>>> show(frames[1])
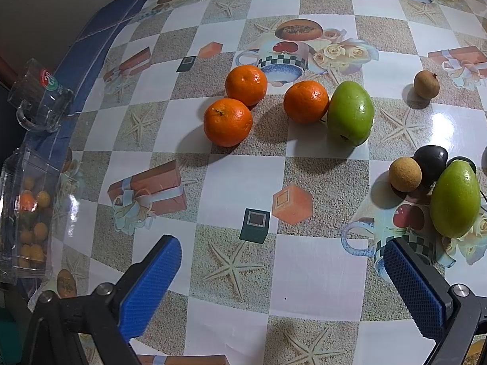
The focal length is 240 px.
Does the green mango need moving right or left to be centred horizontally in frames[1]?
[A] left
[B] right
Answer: A
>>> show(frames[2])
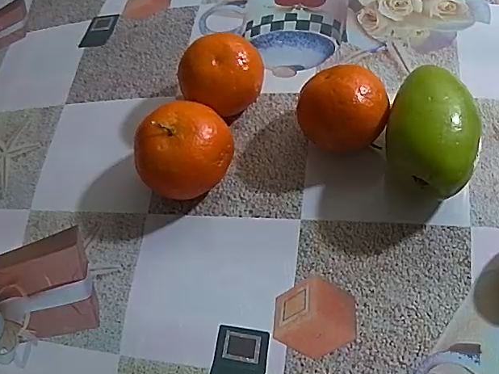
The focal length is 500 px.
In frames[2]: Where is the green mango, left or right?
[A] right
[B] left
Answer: A
